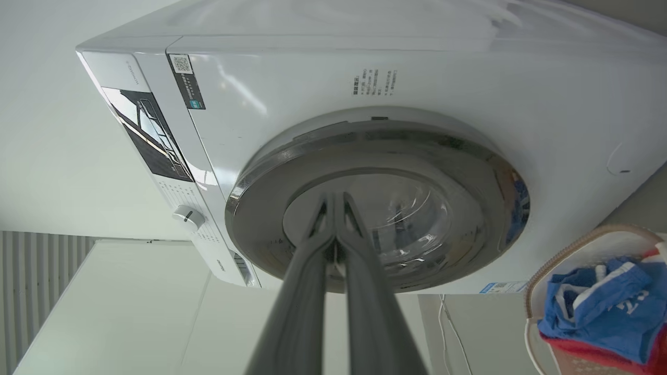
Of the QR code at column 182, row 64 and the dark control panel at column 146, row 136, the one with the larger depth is the dark control panel.
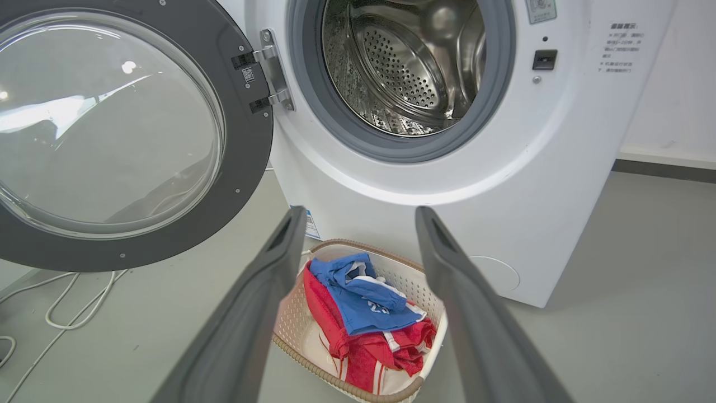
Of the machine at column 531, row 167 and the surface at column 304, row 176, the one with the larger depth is the surface at column 304, row 176.
